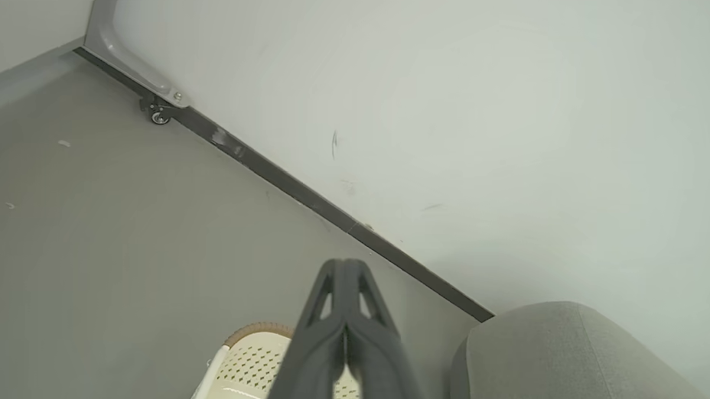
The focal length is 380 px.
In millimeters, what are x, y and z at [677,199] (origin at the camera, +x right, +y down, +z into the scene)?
(674, 0, 771)

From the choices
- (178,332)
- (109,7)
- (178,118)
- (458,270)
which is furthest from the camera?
(458,270)

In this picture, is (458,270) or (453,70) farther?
(458,270)

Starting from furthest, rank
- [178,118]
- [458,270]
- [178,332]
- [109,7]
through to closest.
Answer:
[458,270] > [178,118] > [109,7] > [178,332]

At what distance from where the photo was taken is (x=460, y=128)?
0.76 meters

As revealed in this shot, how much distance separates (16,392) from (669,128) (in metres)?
1.08

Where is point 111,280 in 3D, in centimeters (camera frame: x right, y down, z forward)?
(-36.2, 12.0, 54.3)

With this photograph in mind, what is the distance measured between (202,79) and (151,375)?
0.57m

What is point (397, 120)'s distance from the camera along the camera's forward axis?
773 mm

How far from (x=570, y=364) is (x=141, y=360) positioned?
641 mm

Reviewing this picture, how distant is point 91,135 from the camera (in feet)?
2.22

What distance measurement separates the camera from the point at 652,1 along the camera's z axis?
589 millimetres

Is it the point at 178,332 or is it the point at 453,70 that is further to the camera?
the point at 453,70

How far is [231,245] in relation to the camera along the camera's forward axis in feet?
2.34

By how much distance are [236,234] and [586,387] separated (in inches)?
25.47

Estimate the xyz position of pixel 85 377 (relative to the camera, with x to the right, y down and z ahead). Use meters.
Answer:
(-0.341, 0.225, 0.450)

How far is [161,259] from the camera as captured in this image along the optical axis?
609mm

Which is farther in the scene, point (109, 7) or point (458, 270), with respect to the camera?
point (458, 270)

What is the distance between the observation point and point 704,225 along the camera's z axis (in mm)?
796

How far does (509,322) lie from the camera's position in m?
0.71

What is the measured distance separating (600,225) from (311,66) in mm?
720

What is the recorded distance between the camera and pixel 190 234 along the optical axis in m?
0.67

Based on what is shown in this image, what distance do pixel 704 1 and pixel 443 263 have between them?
0.70m
